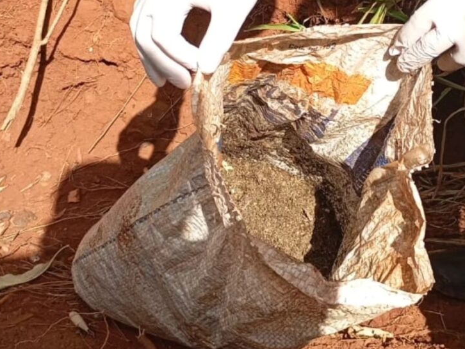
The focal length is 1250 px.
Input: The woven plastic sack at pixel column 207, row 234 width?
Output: 0.31 metres
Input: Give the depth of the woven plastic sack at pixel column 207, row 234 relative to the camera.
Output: 1.29 metres
